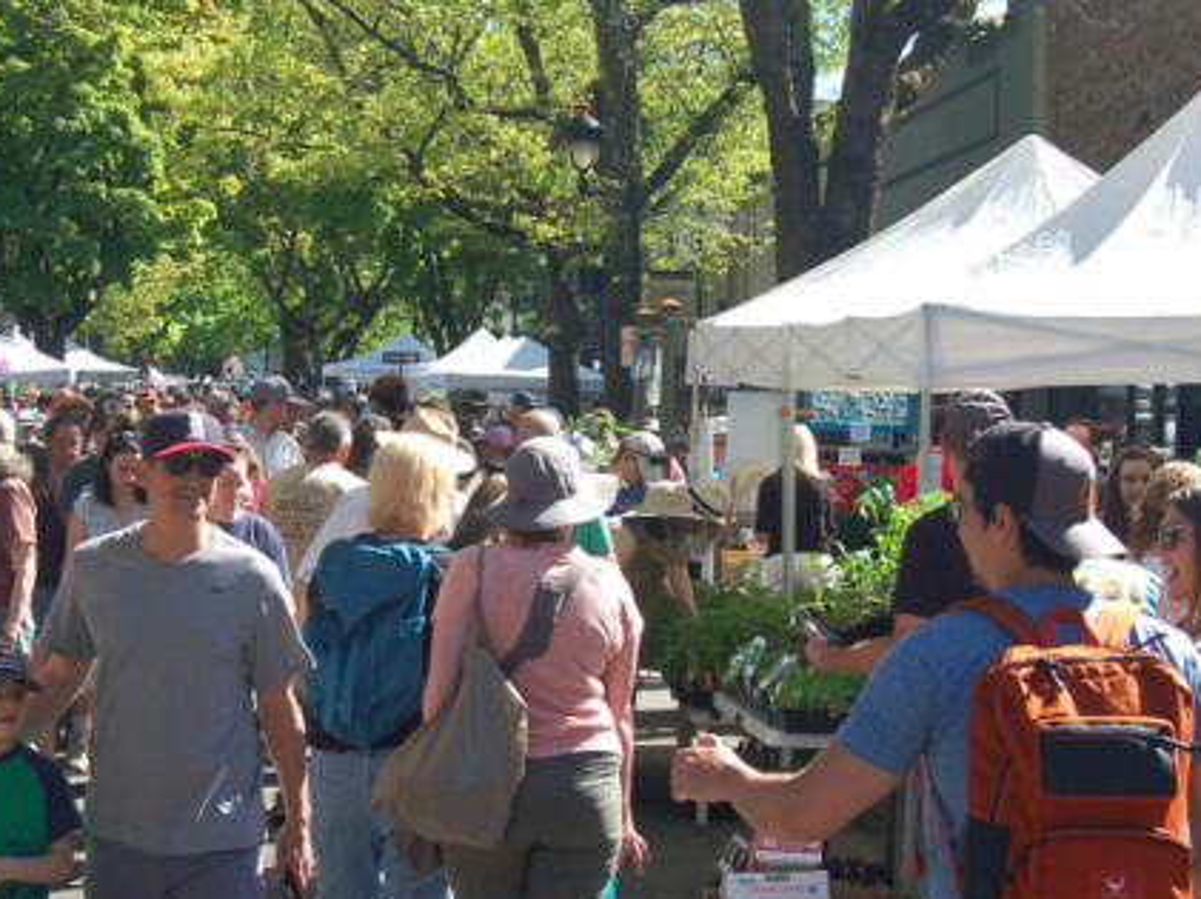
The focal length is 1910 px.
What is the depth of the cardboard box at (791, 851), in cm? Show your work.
Edge pixels: (747, 852), (825, 857)
Real size ~ 28.4 cm
Size in the image = sqrt((825 - 747)**2 + (857 - 852)**2) = 78 px
Distance = focal length * real size / size in the image = 1910 * 28.4 / 78 = 695.4 cm
